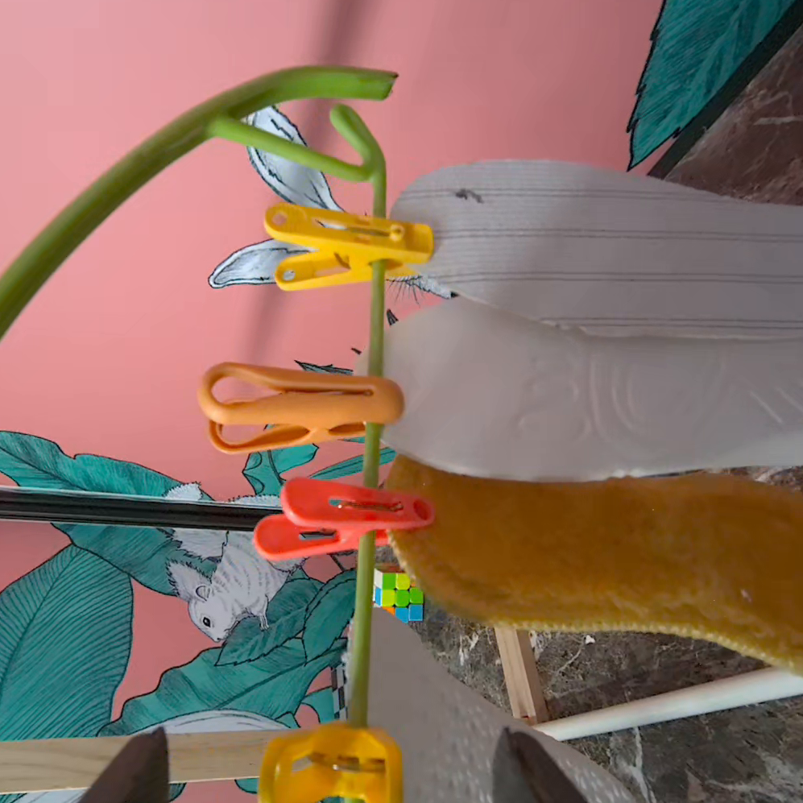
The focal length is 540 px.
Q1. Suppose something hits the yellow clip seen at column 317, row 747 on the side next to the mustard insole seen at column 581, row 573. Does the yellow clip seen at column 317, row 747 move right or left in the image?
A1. left

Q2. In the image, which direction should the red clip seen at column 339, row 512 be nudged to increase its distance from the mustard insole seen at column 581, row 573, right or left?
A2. left

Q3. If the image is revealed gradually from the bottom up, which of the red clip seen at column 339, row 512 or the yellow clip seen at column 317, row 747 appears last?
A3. the red clip

